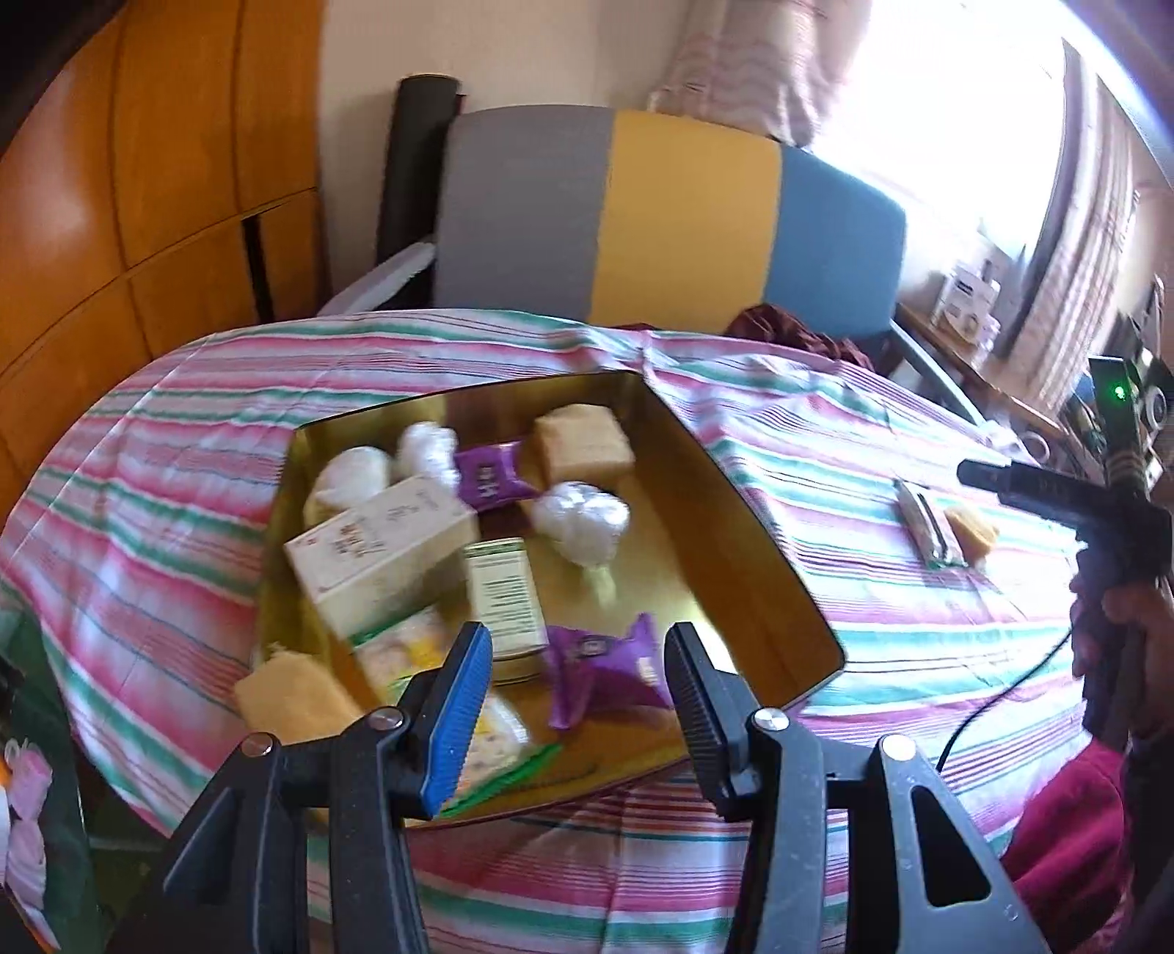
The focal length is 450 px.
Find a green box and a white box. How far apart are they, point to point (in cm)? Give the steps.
Green box: at (503, 594), depth ≈ 21.8 cm
White box: at (382, 543), depth ≈ 21.3 cm
Difference across the image ≈ 6.7 cm
Depth difference = 21.8 - 21.3 = 0.5 cm
Total distance = sqrt(difference across the image^2 + depth difference^2) = sqrt(6.7^2 + 0.5^2) = 6.7 cm
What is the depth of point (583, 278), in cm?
89.4
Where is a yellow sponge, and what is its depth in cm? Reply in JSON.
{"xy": [294, 697], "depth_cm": 13.1}
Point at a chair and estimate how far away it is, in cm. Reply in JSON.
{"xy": [690, 220], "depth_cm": 79.5}
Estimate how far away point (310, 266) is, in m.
1.02
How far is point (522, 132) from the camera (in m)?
0.72
